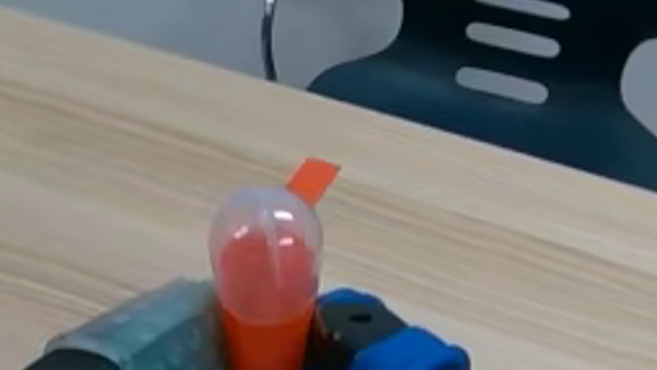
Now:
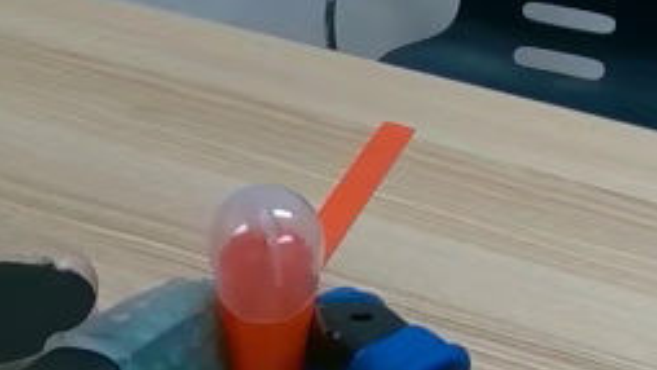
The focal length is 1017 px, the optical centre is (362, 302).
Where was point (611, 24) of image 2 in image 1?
[556, 48]
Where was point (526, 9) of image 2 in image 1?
[469, 29]
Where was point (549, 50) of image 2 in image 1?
[492, 71]
